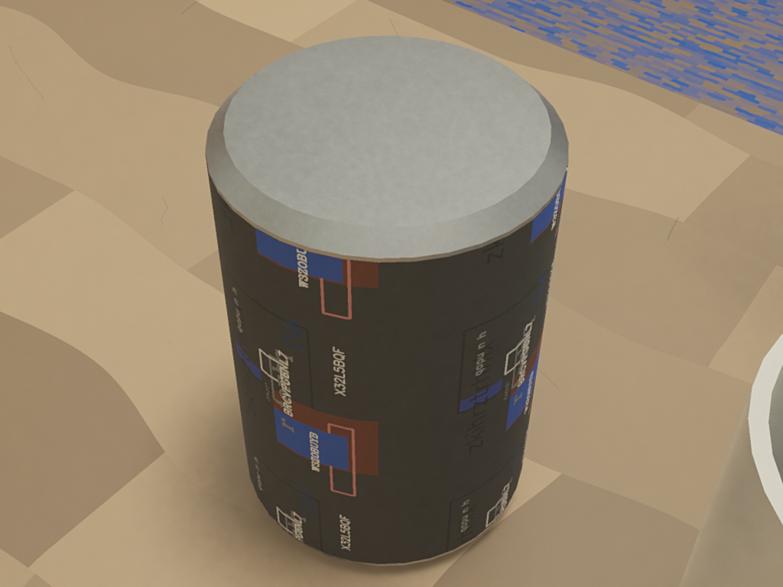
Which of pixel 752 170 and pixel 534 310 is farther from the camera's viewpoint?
pixel 752 170

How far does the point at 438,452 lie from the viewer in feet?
0.779

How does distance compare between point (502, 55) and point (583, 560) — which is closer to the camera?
point (583, 560)

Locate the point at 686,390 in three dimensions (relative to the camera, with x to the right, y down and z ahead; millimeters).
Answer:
(85, 28, 313)

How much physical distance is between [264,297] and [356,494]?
2.26 inches

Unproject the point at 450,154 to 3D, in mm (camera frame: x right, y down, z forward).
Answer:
(12, -27, 211)

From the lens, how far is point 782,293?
34.3 cm

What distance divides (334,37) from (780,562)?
339mm

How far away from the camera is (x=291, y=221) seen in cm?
19.9

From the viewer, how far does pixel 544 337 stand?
1.076 feet

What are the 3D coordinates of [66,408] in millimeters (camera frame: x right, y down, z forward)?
(-92, 33, 306)

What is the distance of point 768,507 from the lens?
0.156 m

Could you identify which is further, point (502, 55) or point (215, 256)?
point (502, 55)

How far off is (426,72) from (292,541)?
12.3 centimetres

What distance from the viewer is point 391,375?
0.217 metres

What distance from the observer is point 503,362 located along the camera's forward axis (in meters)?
0.229

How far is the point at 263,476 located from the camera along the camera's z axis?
0.872ft

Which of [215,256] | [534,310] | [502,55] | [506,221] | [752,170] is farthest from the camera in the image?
[502,55]

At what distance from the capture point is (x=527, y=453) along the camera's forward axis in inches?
11.67

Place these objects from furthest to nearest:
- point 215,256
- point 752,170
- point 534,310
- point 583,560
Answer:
point 752,170 → point 215,256 → point 583,560 → point 534,310

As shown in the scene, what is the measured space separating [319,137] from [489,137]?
0.111 feet

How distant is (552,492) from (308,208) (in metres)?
0.126

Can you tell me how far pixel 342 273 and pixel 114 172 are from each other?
8.26 inches
